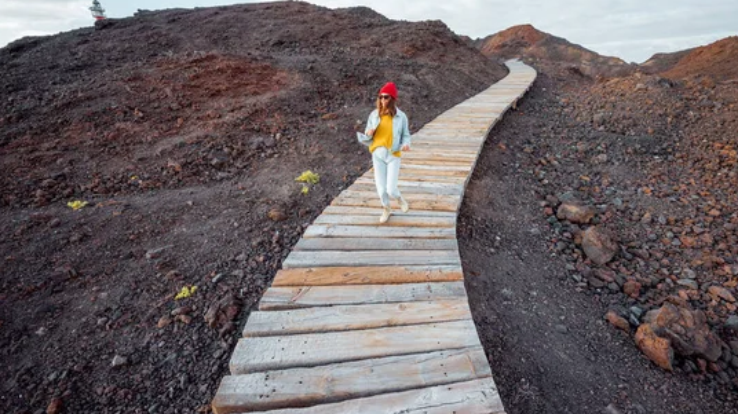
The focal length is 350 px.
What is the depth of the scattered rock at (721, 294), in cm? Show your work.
Edges: (707, 288), (735, 298)
Actual span ≈ 35.9 cm
Span in pixels = sqrt((735 - 707)^2 + (298 - 288)^2) = 30 px
Depth = focal length * actual span / span in pixels = 350 * 35.9 / 30 = 418.8 cm
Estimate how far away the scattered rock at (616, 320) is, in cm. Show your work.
Edges: (605, 314), (630, 328)
Actual span ≈ 32.0 cm
Span in pixels = sqrt((630 - 605)^2 + (328 - 314)^2) = 29 px
Depth = focal length * actual span / span in pixels = 350 * 32.0 / 29 = 386.2 cm
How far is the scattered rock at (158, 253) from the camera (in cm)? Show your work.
Edges: (144, 255), (172, 247)
Actual span ≈ 36.8 cm
Span in pixels = sqrt((172 - 144)^2 + (255 - 247)^2) = 29 px
Depth = focal length * actual span / span in pixels = 350 * 36.8 / 29 = 444.1 cm
